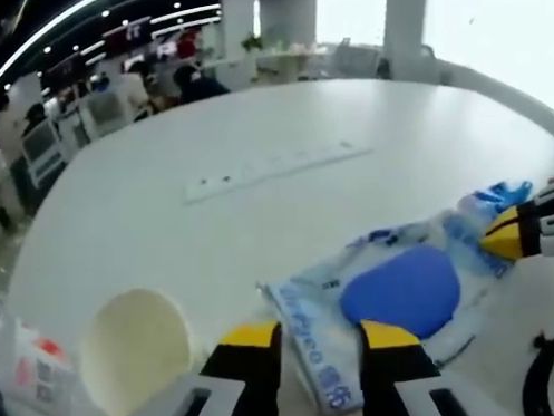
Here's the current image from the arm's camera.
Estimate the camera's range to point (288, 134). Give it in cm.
42.1 cm
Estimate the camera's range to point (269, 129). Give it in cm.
44.6 cm
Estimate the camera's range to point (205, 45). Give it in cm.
409.6 cm
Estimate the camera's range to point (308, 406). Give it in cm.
11.1 cm
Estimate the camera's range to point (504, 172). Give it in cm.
29.4 cm
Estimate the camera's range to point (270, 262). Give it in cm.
20.7 cm
